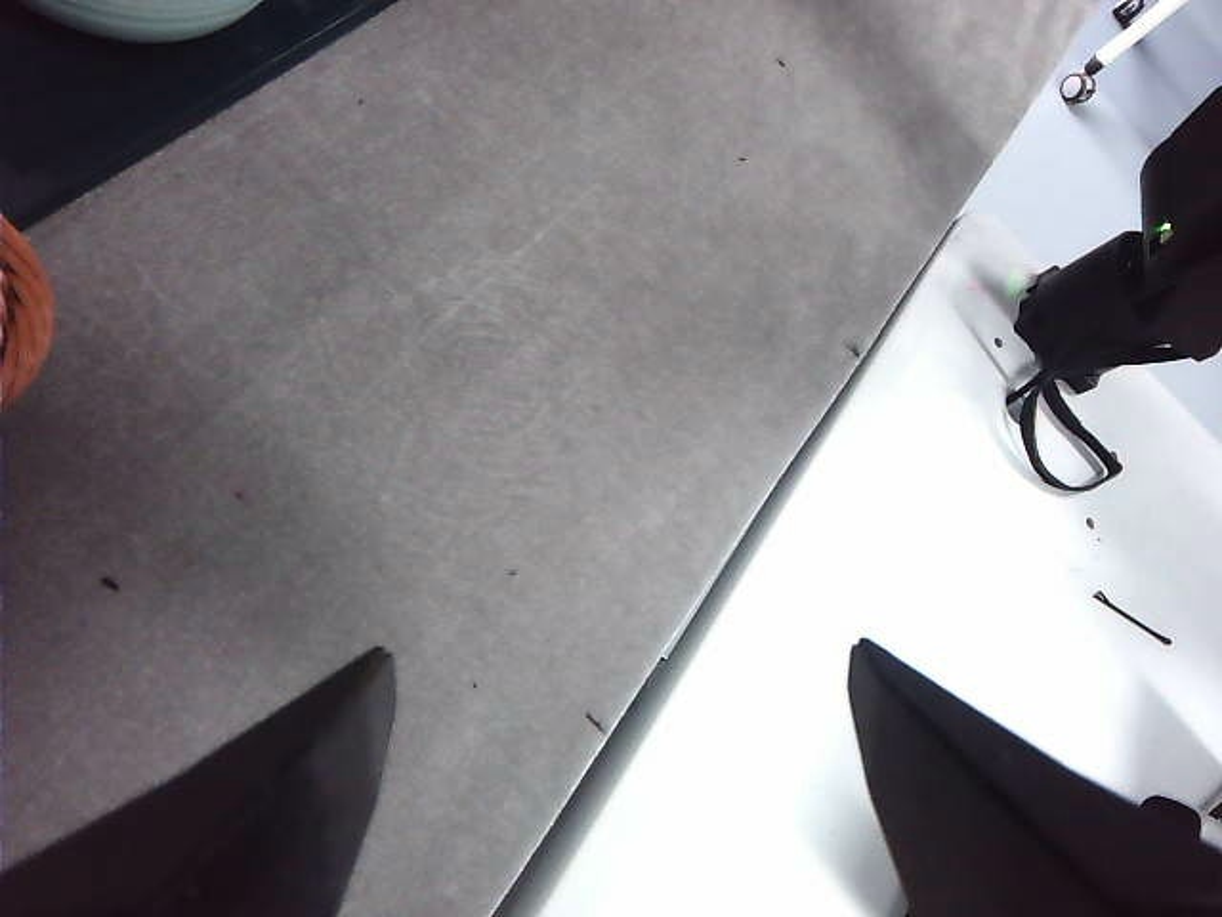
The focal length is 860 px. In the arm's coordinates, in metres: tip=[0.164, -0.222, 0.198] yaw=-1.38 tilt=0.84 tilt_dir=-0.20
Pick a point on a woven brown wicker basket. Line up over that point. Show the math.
Woven brown wicker basket: pixel (27, 300)
Spot straight below the gripper: (407, 758)
Error right in the image ≈ -0.112 m
Error up in the image ≈ 0.096 m
Image right, in the arm's axes = (cos(yaw), sin(yaw)) = (cos(-1.38), sin(-1.38)) = (0.190, -0.982)
Image up, in the arm's axes = (-sin(yaw), cos(yaw)) = (0.982, 0.190)
Move = error right × image right + error up × image up = -0.112 × (0.190, -0.982) + 0.096 × (0.982, 0.190) = (0.073, 0.128) m
Goal = tip + move = (0.164, -0.222) + (0.073, 0.128) = (0.237, -0.094) m
Length of the move = √(0.073² + 0.128²) = 0.147 m
Already lined up (within 0.02 m)? 0.147 ≥ 0.02, so no
